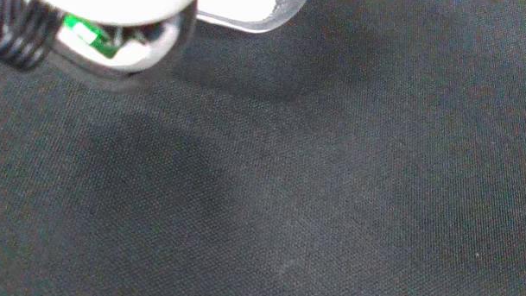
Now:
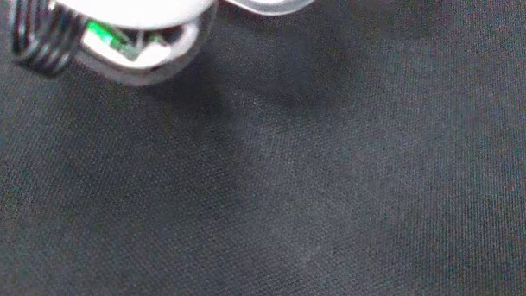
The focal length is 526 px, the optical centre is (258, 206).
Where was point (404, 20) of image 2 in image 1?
[366, 47]
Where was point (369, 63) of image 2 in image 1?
[334, 90]
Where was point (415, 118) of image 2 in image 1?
[375, 139]
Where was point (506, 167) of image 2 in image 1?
[456, 181]
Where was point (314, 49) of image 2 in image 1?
[285, 79]
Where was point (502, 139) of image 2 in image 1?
[453, 155]
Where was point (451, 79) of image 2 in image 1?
[408, 102]
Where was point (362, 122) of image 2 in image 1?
[329, 145]
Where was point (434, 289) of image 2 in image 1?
[393, 292]
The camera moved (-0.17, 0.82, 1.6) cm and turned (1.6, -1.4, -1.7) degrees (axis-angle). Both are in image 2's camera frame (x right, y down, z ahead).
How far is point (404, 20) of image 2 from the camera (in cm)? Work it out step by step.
In image 1: (366, 47)
Lens distortion: small
Corrected for the turn = (366, 47) rotated by (-1.6, 1.4, 1.7) degrees = (383, 66)
Parallax in y = 66 - 20 = 46 px
Pixels from centre = 66 - 206 = -140 px
Depth = (focal length * move down - pixels from centre * move ahead) / parallax = (526 * 0.82 - (-140) * 1.6) / 46 = (431.32 - (-224)) / 46 = 655.32 / 46 = 14.2 cm
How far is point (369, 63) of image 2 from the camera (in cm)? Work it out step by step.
In image 1: (334, 90)
Lens distortion: small
Corrected for the turn = (334, 90) rotated by (-1.6, 1.4, 1.7) degrees = (350, 107)
Parallax in y = 107 - 63 = 44 px
Pixels from centre = 107 - 206 = -99 px
Depth = (focal length * move down - pixels from centre * move ahead) / parallax = (526 * 0.82 - (-99) * 1.6) / 44 = (431.32 - (-158.4)) / 44 = 589.72 / 44 = 13.4 cm
